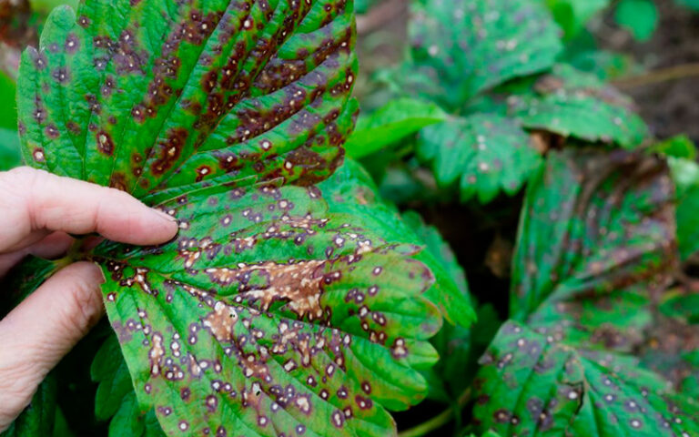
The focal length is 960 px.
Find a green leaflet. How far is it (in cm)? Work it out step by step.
Location: (594, 248)
Edge pixels: (571, 342), (618, 151)
Span in the image = sqrt((618 - 571)**2 + (342 - 151)**2) = 197 px
Real span ~ 6.5 cm
Distance from the camera = focal length * real span / span in the image = 960 * 6.5 / 197 = 31.7 cm
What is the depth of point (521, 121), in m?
0.337
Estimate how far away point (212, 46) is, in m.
0.232
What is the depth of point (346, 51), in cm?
24.0
